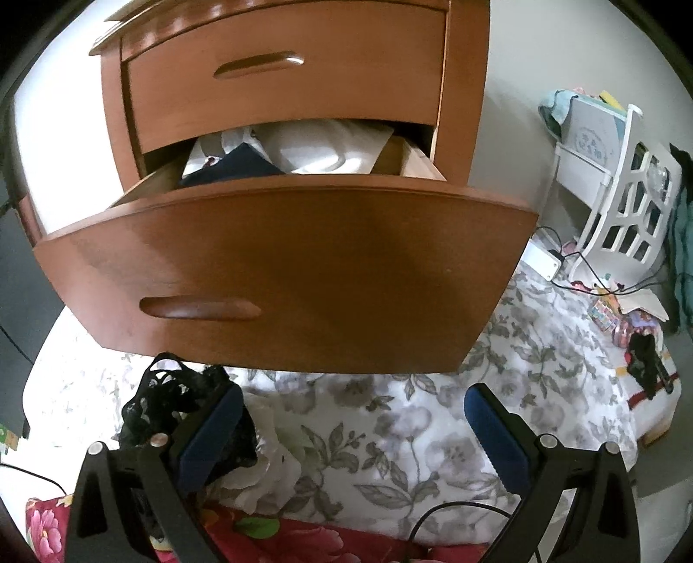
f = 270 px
- closer one (pixel [442, 225], the grey-leafed white bedspread at [390, 433]): pixel [442, 225]
- pixel [462, 460] depth (millimeters): 248
- 3D distance between pixel [571, 356] and the grey-leafed white bedspread at [390, 433] (millimeters): 345
- deeper of pixel [571, 356] and pixel [467, 149]: pixel [571, 356]
- pixel [368, 130] to pixel [303, 325] depth separation (millimeters): 141
- measured depth of pixel [217, 329] (millimeters): 164
